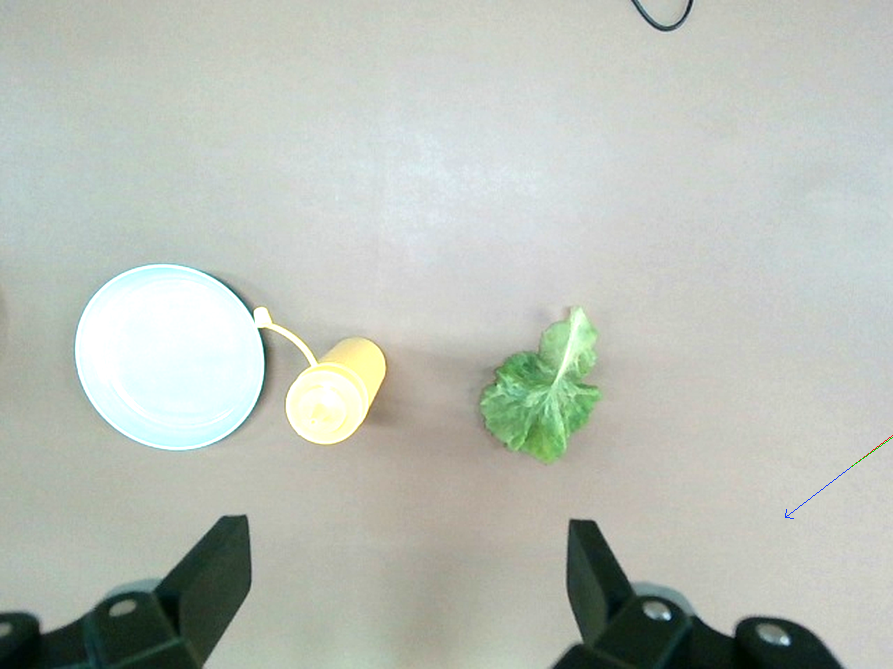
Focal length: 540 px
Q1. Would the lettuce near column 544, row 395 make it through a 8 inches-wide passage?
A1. Yes.

